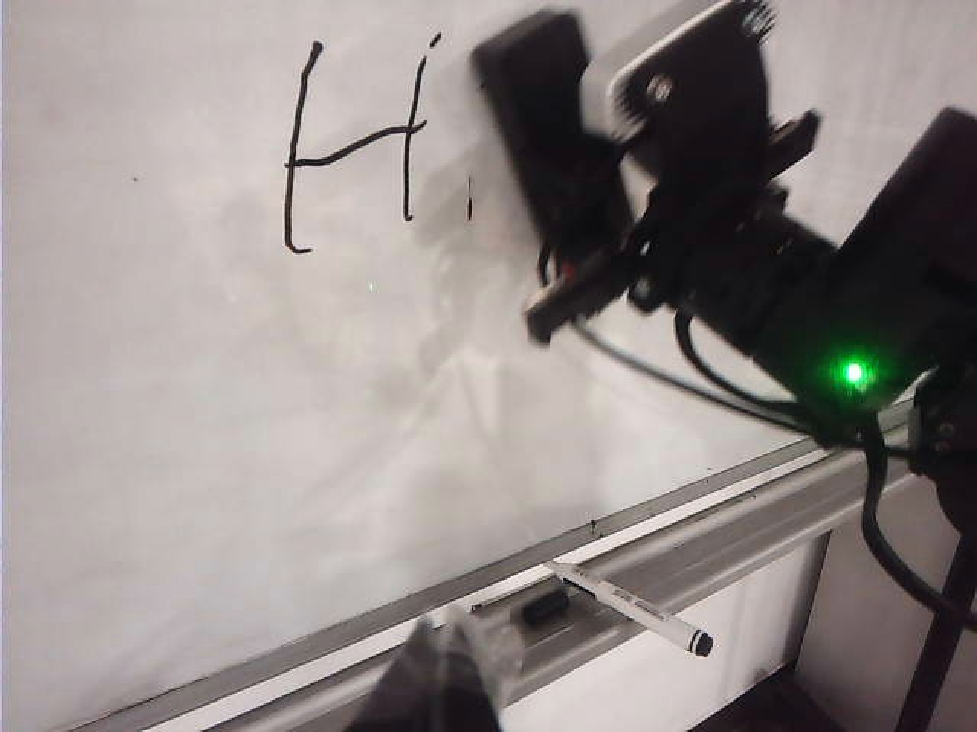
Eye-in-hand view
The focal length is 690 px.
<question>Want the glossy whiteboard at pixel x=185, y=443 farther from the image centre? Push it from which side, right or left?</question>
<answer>Right</answer>
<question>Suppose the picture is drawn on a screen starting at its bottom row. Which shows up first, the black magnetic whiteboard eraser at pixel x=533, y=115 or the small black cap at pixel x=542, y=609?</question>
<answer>The small black cap</answer>
